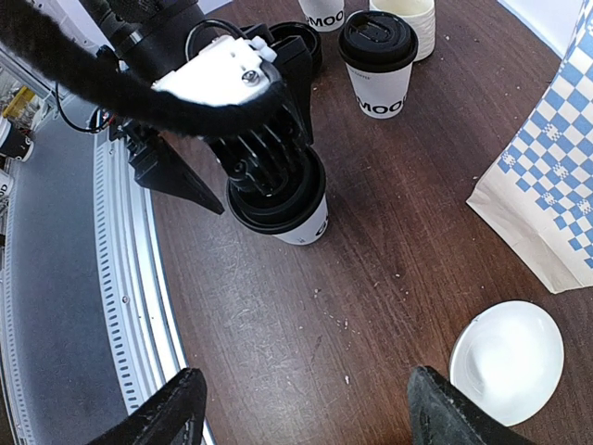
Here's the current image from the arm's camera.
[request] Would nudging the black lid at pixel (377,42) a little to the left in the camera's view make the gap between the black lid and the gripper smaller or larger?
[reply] Smaller
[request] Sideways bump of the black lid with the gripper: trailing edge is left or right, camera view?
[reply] Left
